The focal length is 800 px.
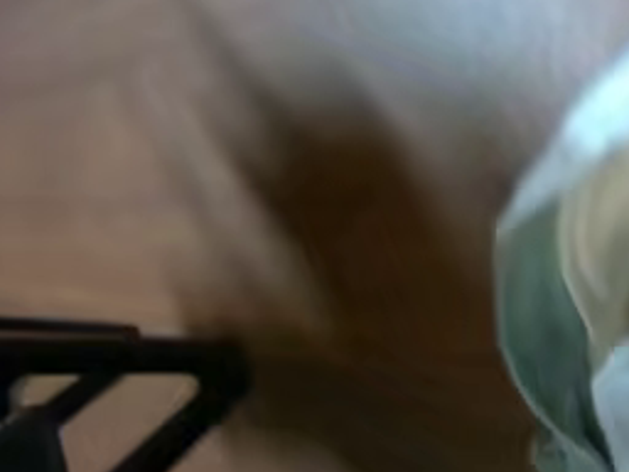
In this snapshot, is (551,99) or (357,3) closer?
(551,99)

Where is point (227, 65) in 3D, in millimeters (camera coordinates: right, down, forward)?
(-28, -57, 268)

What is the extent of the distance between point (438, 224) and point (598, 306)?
5.1 centimetres

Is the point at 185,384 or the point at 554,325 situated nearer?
the point at 554,325

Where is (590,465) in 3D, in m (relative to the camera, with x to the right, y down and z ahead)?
(0.068, 0.057, 0.193)

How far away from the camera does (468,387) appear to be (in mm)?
220

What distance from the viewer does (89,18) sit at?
32.8 cm

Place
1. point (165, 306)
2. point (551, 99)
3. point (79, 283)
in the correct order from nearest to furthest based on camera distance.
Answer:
point (551, 99) < point (165, 306) < point (79, 283)

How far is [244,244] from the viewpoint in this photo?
283 millimetres

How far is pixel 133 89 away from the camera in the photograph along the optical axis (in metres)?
0.315

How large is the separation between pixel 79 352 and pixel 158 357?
0.020 meters

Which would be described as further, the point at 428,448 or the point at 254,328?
the point at 254,328

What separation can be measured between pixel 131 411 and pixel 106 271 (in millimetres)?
63

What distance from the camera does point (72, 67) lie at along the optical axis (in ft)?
1.138

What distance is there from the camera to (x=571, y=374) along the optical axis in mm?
191

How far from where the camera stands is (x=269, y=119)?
259 mm

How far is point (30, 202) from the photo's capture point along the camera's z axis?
40.5 cm

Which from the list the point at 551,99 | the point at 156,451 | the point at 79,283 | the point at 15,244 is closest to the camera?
the point at 551,99

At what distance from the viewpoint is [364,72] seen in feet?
0.728

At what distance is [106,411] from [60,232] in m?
0.084

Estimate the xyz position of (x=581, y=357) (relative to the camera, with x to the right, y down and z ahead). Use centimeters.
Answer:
(6.4, 2.9, 18.7)

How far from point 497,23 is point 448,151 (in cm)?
3.7

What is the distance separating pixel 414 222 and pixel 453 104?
1.45 inches
